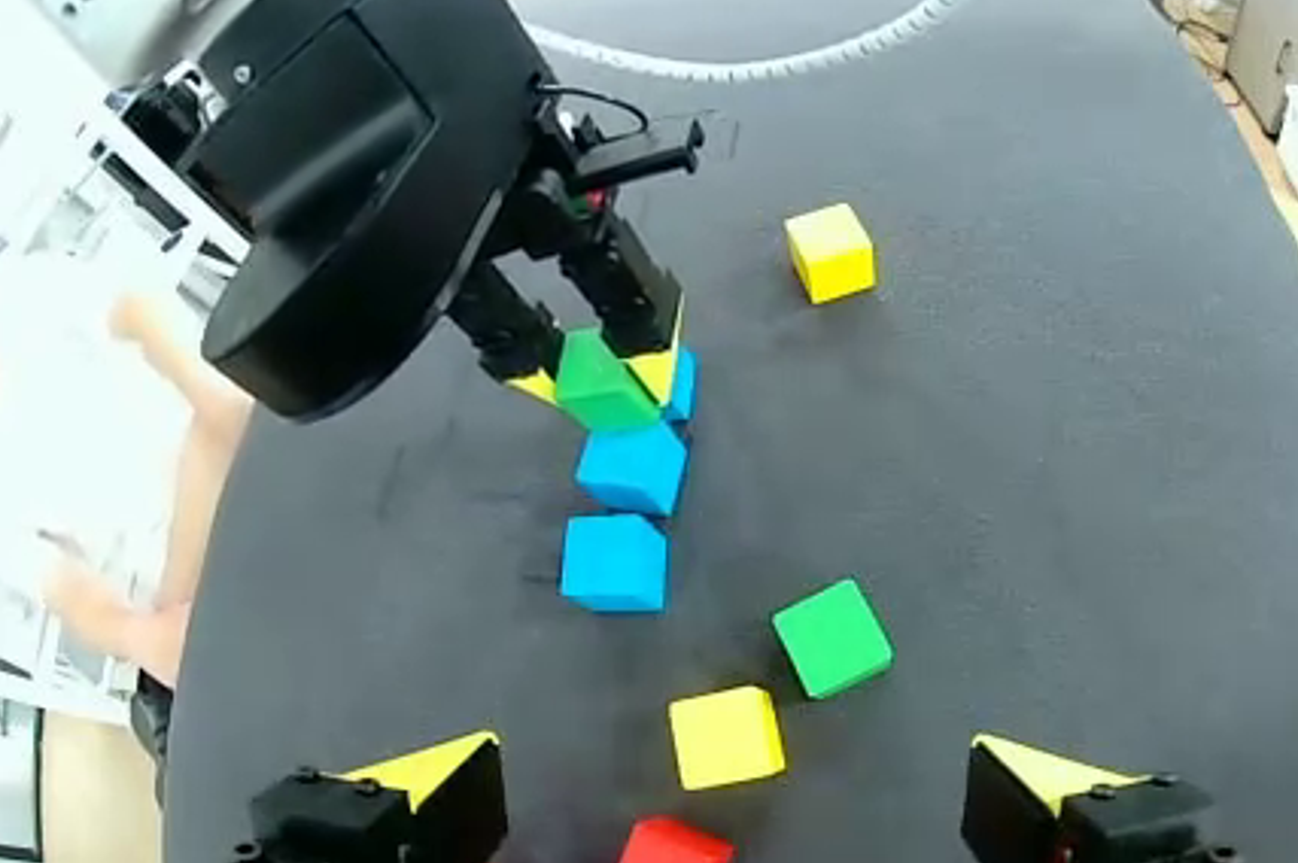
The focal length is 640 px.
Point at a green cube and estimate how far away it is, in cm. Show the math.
Position in the image: (834, 636)
Edge pixels: (812, 597), (856, 684)
Span in pixels = √((856 - 812)² + (684 - 597)²) = 97 px
Real span ≈ 3.2 cm
Distance = focal length × real span / span in pixels = 640 × 3.2 / 97 = 21.1 cm
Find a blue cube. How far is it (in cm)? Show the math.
Position in the image: (618, 551)
Edge pixels: (563, 563), (667, 563)
Span in pixels = 667 - 563 = 104 px
Real span ≈ 3.9 cm
Distance = focal length × real span / span in pixels = 640 × 3.9 / 104 = 24.0 cm
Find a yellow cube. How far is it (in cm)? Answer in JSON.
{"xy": [724, 727], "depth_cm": 19.8}
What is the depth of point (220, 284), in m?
1.354
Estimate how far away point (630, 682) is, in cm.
24.1
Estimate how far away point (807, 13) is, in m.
0.384
